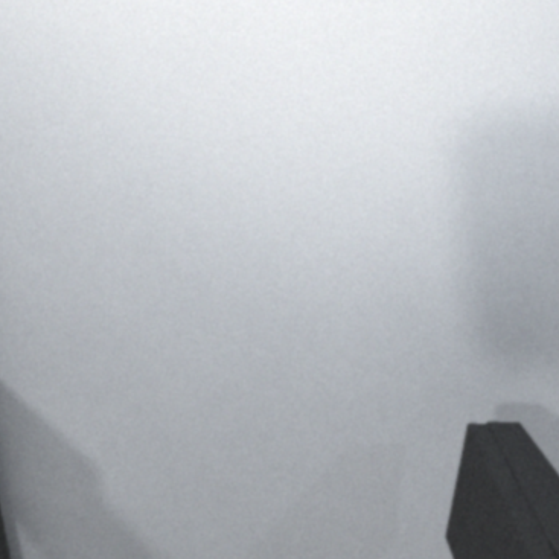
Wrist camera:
In gripper-forward terms, how far away is point (402,457) from the tips? Answer in a sentence. I'd say 0.015 m.
pointing line of jaws within 0.02 m of point (402,457) No
how far away is point (360,386) from the camera in this shot
Tell me briefly. Looks like 0.114 m.
Which way, up or down in the wrist camera picture, should the jaws move so they point straight at point (509,198)? Answer in a sentence. Move the hand up.
Teleop check: in the wrist view, should I jog up or down to line up with point (360,386), and how far? Answer in a sentence. Move 0.002 m up.
Looking at the image, how far left or right of the fingertips is point (360,386)? Tell me briefly. Best guess: 0.033 m right.
Is point (509,198) on the left or right of the gripper as seen in the photo? Tell me briefly. Hmm, right.
